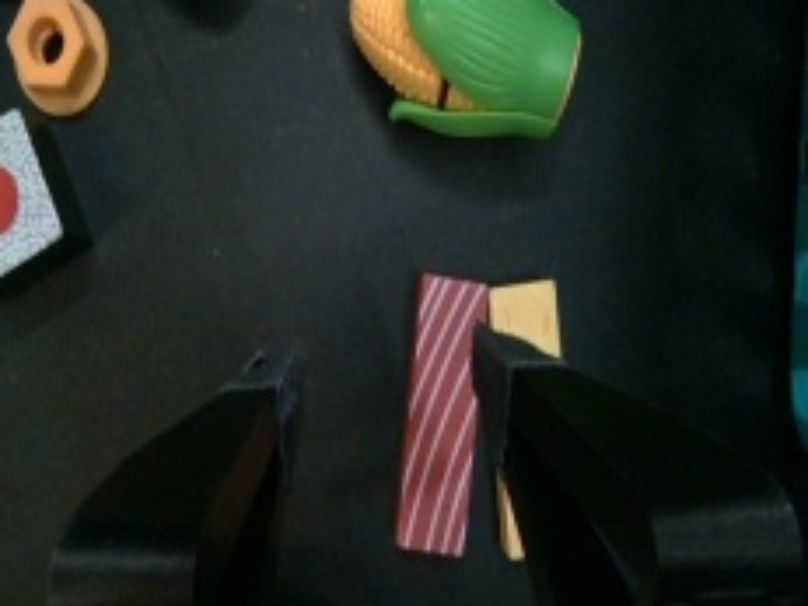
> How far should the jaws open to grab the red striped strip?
1.0 inches
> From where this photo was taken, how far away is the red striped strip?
7.8 inches
